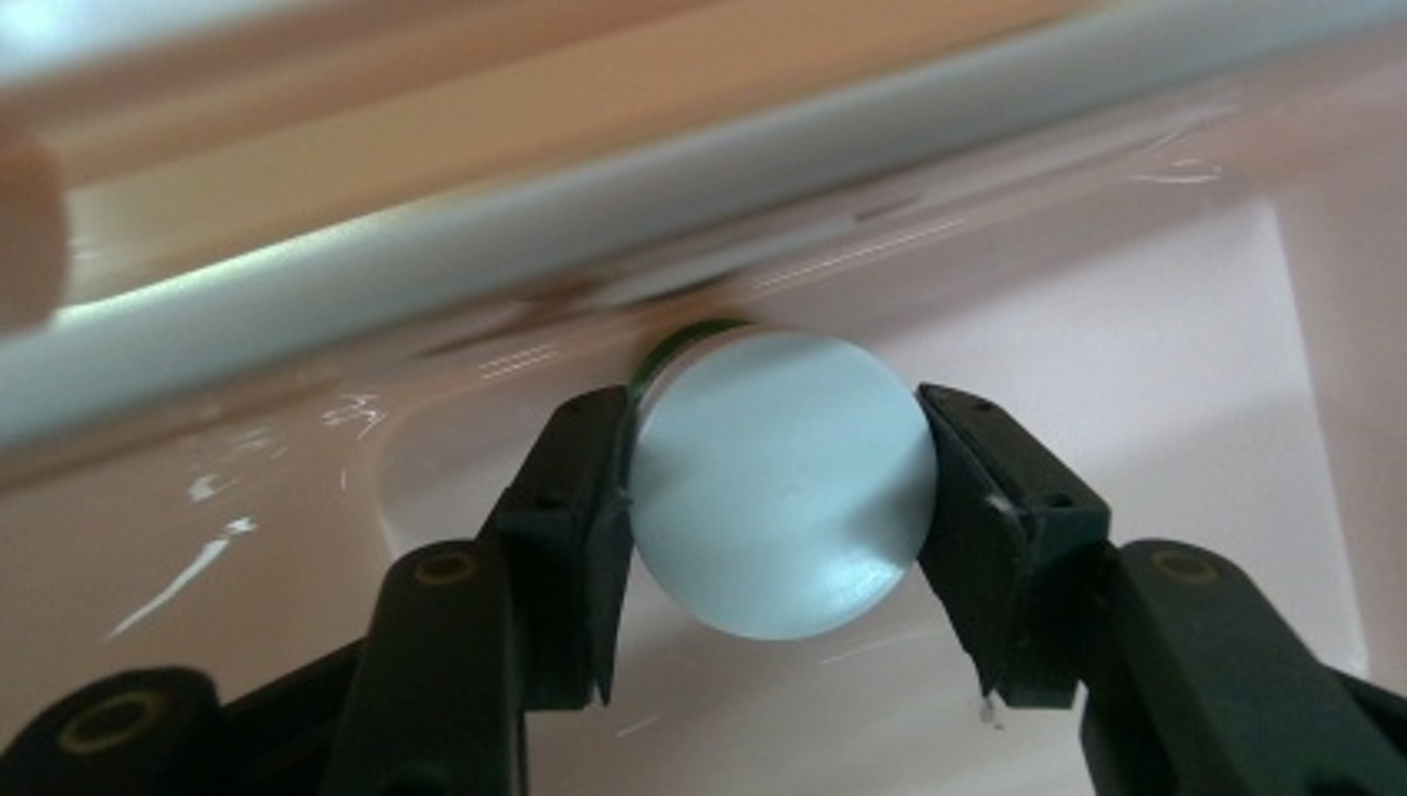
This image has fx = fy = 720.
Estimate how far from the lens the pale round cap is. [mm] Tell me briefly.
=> Roughly 89 millimeters from the viewpoint.
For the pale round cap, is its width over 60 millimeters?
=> No.
